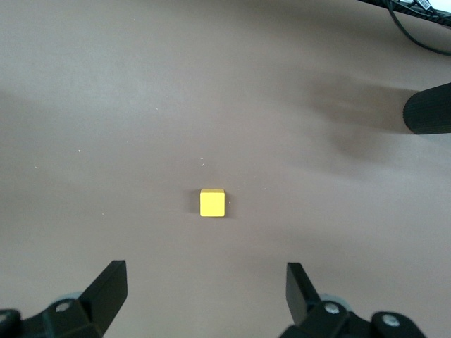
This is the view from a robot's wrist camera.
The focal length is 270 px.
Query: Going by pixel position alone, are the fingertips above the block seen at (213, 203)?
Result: no
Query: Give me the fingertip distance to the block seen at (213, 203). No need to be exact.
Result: 0.39 m
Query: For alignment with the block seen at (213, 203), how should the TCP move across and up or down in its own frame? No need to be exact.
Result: left: 0.01 m and down: 0.05 m
